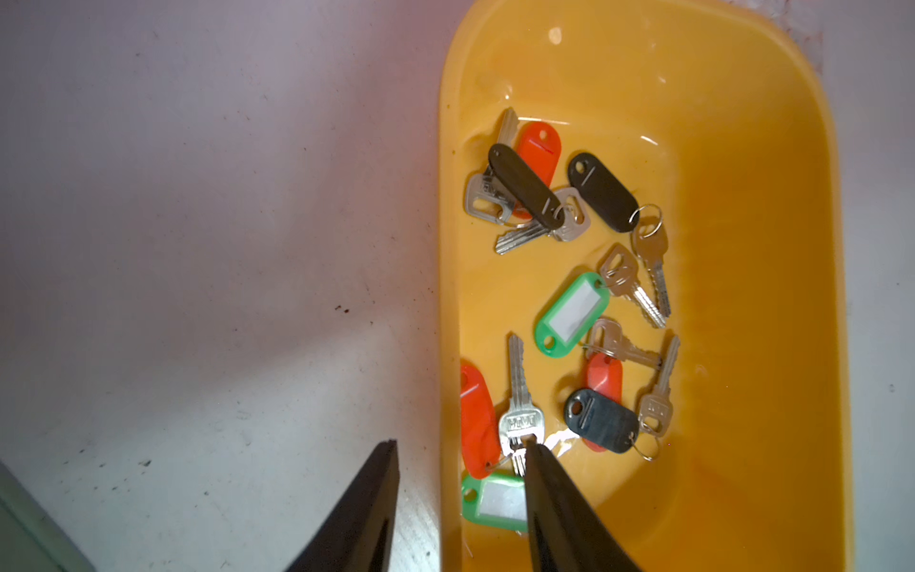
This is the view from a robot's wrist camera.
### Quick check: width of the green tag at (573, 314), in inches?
0.9 inches

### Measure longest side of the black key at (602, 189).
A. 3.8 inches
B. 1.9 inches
B.

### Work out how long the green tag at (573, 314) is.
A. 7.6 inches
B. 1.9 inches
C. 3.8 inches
B.

